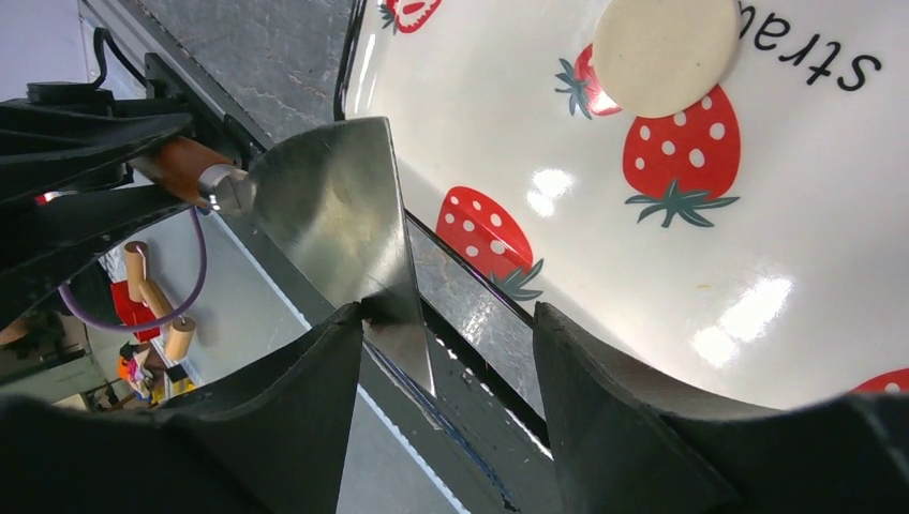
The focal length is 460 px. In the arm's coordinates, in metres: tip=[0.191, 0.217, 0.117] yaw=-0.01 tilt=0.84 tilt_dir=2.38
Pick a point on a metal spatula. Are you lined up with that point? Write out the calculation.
Metal spatula: pixel (326, 206)
Going straight down, the gripper lands at: (448, 311)
Gap right in the image ≈ -0.029 m
Gap up in the image ≈ 0.035 m
Image right, in the arm's axes = (cos(yaw), sin(yaw)) = (cos(-0.01), sin(-0.01)) = (1.000, -0.010)
Image up, in the arm's axes = (-sin(yaw), cos(yaw)) = (0.010, 1.000)
Move = gap right * image right + gap up * image up = -0.029 * (1.000, -0.010) + 0.035 * (0.010, 1.000) = (-0.029, 0.035) m
Goal = tip + move = (0.191, 0.217) + (-0.029, 0.035) = (0.162, 0.252) m
Length of the move = sqrt((-0.029)^2 + 0.035^2) = 0.045 m
Lined up (within 0.02 m)? 0.045 >= 0.02, so no
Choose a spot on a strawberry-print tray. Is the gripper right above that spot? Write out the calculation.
Strawberry-print tray: pixel (702, 225)
Going straight down, the gripper lands at: (448, 311)
Gap right in the image ≈ 0.049 m
Gap up in the image ≈ 0.013 m
Image right, in the arm's axes = (cos(yaw), sin(yaw)) = (cos(-0.01), sin(-0.01)) = (1.000, -0.010)
Image up, in the arm's axes = (-sin(yaw), cos(yaw)) = (0.010, 1.000)
Move = gap right * image right + gap up * image up = 0.049 * (1.000, -0.010) + 0.013 * (0.010, 1.000) = (0.049, 0.013) m
Goal = tip + move = (0.191, 0.217) + (0.049, 0.013) = (0.240, 0.230) m
Length of the move = sqrt(0.049^2 + 0.013^2) = 0.051 m
Lined up (within 0.02 m)? 0.051 >= 0.02, so no
